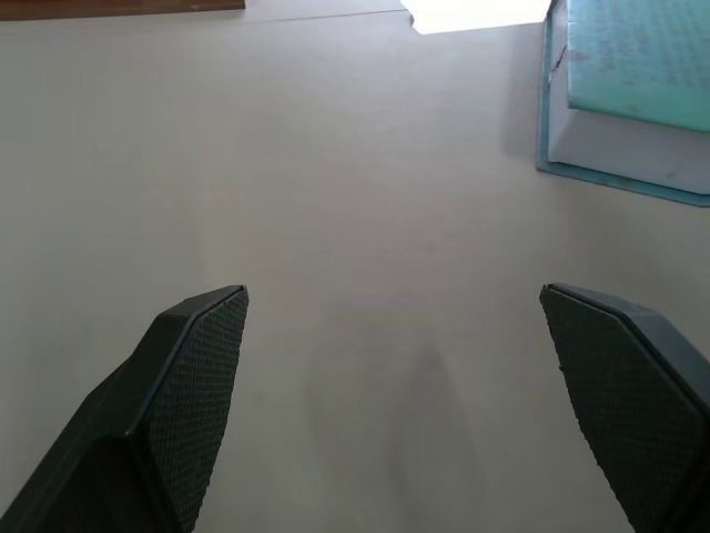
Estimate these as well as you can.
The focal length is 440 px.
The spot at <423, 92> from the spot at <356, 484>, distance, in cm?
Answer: 17.5 cm
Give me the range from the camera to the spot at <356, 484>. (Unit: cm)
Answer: 10.2 cm
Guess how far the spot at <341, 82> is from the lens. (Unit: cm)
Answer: 21.0 cm
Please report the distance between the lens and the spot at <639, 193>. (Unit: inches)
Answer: 6.8 in
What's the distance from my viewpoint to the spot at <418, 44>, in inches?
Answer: 9.3 in
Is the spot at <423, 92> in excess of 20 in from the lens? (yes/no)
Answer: no
